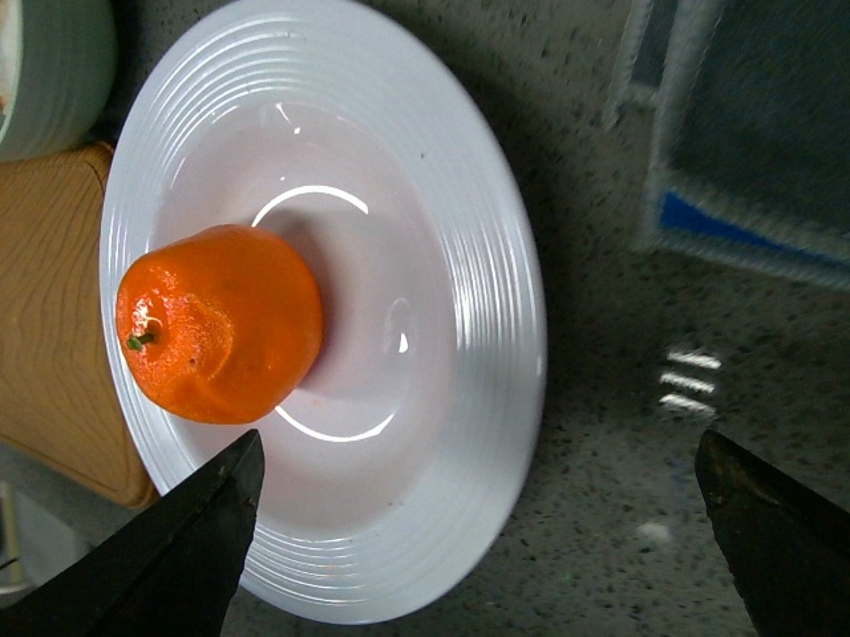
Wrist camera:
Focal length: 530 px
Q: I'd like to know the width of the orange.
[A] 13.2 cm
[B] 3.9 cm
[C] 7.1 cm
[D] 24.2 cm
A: C
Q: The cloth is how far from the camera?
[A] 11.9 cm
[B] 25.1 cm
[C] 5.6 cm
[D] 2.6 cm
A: A
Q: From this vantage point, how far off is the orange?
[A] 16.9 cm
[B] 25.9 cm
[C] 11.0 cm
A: A
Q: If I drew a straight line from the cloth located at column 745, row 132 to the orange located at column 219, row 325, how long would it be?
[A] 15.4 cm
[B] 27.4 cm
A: A
